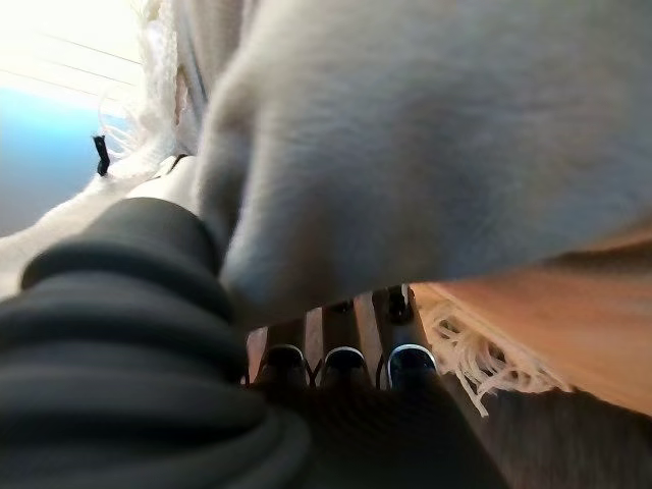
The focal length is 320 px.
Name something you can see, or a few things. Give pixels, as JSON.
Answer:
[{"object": "cushion", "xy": [428, 133]}]

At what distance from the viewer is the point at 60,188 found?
56.1 cm

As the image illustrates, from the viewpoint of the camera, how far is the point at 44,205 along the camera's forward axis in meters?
0.557

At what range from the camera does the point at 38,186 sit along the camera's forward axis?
55.7 cm

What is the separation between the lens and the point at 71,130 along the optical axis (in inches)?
22.52
